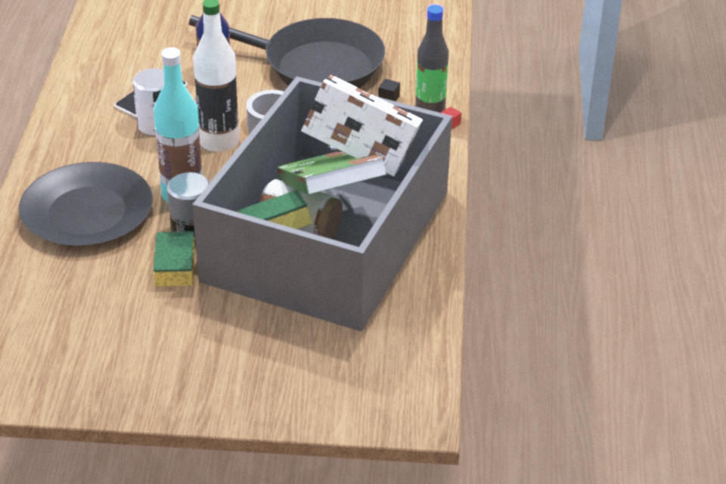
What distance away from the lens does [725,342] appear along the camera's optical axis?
3.584 meters

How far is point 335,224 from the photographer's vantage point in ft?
8.600

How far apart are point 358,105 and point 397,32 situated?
661 mm

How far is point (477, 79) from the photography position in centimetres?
440.5

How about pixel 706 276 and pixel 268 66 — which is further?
pixel 706 276

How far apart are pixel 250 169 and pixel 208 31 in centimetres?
27.4

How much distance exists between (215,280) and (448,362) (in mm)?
421

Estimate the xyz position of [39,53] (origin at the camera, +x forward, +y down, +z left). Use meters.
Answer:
(4.481, -0.561, 0.960)

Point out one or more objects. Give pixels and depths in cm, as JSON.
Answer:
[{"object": "book", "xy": [330, 172], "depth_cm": 247.7}, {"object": "bottle", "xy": [432, 64], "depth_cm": 283.5}]

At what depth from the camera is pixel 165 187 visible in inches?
106.17

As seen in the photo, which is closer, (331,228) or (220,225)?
(220,225)

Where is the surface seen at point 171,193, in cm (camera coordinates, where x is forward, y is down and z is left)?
(256.4, -8.2, 32.6)

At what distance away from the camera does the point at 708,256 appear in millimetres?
3818

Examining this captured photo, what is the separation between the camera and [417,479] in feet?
10.661

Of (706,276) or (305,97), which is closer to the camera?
(305,97)

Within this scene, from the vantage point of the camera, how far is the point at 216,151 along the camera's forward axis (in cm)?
283.2

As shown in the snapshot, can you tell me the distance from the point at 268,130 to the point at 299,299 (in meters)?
0.334

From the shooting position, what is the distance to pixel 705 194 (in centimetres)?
400.9
